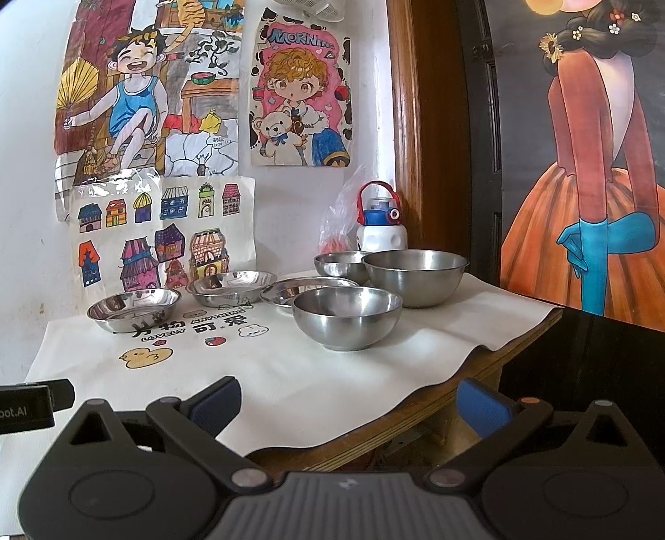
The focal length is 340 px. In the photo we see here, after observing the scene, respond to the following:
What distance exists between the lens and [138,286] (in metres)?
0.572

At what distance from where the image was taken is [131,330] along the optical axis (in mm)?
434

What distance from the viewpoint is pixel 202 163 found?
1.994 feet

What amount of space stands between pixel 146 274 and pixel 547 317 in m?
0.694

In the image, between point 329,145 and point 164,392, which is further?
point 329,145

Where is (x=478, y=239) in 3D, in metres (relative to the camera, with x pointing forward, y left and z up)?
(0.888, -0.411, 0.092)

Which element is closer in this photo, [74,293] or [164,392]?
[164,392]

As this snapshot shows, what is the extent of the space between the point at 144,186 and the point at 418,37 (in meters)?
0.721

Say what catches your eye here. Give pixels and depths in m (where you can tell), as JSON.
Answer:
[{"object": "small back bowl", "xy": [340, 263]}, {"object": "larger bowl", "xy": [416, 276], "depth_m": 0.469}, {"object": "wooden table", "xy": [409, 421], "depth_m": 0.257}]

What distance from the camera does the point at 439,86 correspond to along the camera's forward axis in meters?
0.749

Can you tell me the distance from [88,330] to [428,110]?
33.25 inches

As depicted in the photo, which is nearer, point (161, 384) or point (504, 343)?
point (161, 384)

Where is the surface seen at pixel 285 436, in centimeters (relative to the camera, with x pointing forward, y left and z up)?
(23.1, 3.7, -12.5)

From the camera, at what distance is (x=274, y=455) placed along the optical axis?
0.214m

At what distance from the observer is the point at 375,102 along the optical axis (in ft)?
2.679

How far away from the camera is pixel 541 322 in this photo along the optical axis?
0.413m

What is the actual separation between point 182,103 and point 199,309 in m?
0.400

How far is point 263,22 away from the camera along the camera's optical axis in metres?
0.600
